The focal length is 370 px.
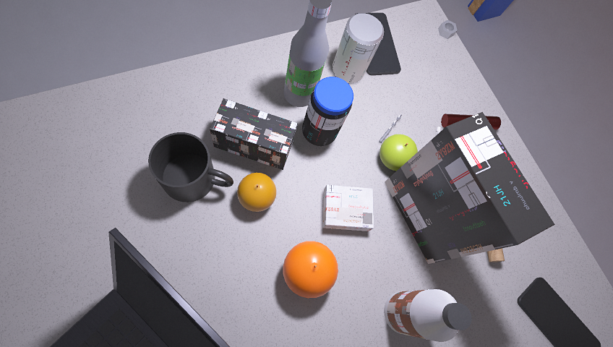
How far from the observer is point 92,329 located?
20.17 inches

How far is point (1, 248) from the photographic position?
54.0cm

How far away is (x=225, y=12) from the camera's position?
174.1cm

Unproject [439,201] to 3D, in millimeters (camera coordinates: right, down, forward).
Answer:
(190, 40, 525)

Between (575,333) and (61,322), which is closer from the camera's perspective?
(61,322)

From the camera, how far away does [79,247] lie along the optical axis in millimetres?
555

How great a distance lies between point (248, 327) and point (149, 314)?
148 mm

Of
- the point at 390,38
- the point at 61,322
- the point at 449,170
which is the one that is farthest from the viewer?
the point at 390,38

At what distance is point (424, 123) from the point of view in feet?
2.349

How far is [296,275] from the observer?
520mm

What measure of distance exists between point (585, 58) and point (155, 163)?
232.1cm

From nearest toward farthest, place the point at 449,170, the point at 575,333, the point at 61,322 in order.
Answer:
the point at 449,170 < the point at 61,322 < the point at 575,333

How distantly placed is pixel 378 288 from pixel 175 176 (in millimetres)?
382

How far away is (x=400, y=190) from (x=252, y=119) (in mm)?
272

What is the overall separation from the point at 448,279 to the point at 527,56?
5.836 ft

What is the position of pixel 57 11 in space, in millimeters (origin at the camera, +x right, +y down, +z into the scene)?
(-1100, -713, 1616)

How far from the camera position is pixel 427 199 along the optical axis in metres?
0.552

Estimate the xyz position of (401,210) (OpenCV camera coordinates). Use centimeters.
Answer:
(16.6, 6.4, 64.0)

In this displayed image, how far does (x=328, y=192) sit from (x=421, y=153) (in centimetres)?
16.6

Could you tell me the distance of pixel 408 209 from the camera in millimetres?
616

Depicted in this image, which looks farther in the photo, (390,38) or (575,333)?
(390,38)

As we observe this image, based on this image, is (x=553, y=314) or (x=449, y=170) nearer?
(x=449, y=170)

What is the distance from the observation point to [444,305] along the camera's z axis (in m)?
0.453
